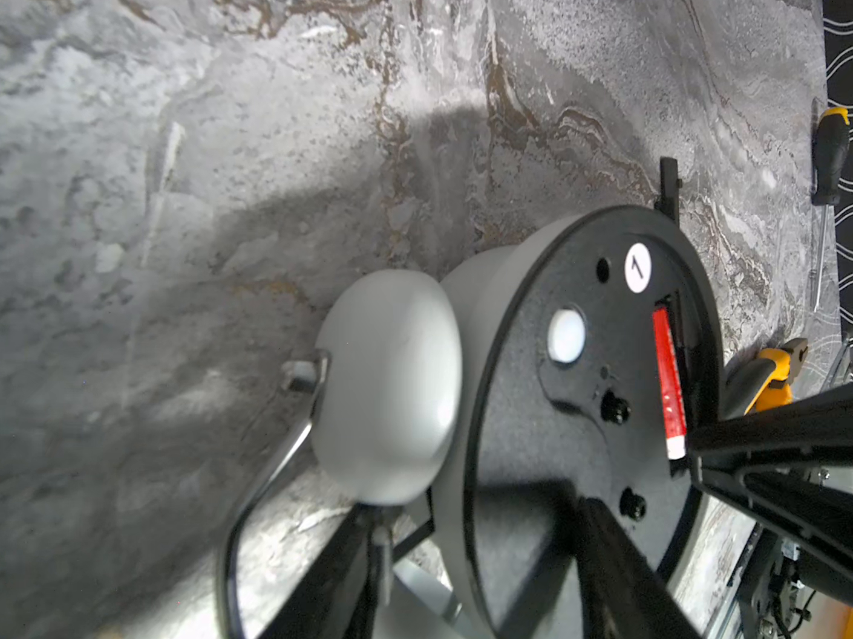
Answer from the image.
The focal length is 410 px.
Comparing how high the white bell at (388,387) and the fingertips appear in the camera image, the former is higher.
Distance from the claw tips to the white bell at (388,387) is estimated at 4.4 cm.
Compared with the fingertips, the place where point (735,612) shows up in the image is lower.
